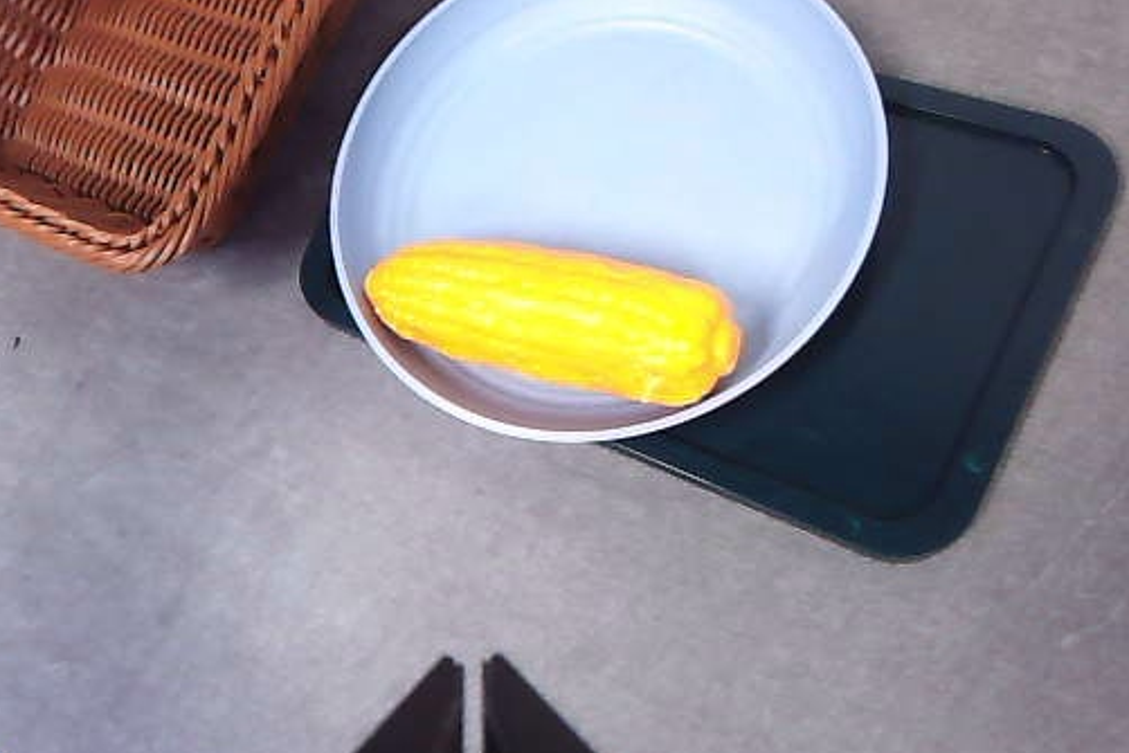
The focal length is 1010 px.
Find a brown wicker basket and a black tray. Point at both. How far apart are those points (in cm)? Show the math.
Brown wicker basket: pixel (97, 113), depth ≈ 46.4 cm
Black tray: pixel (871, 443), depth ≈ 33.8 cm
Difference across the image ≈ 33.8 cm
Depth difference = 46.4 − 33.8 = 12.6 cm
Distance = √(difference across the image² + depth difference²) = √(33.8² + 12.6²) = 36.1 cm
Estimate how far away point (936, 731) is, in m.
0.315
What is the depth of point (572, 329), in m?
0.329
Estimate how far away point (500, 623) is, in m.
0.362
